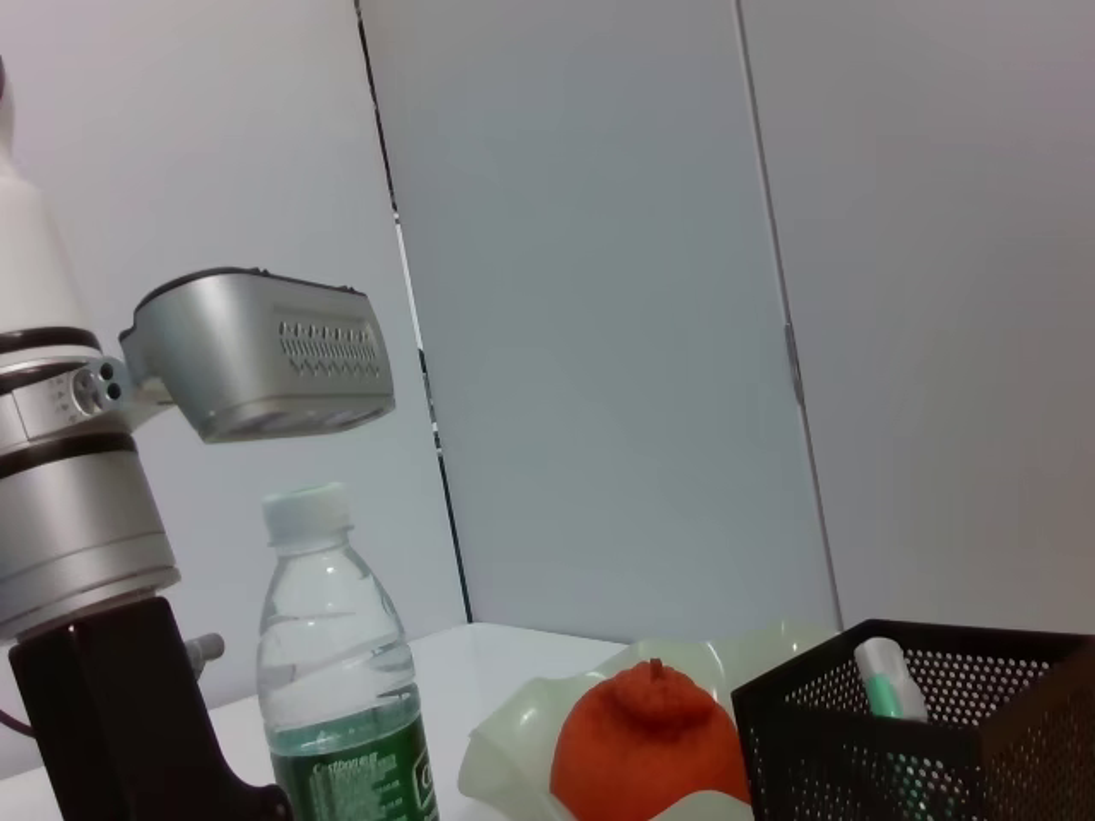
If the image is split into two equal columns numbered 0 and 1 from the right, which holds the cap at (x=313, y=512), column 1 or column 0?
Column 1.
To get rid of the cap at (x=313, y=512) with a single half-width crop, which side should I cut away, left or right?
Left.
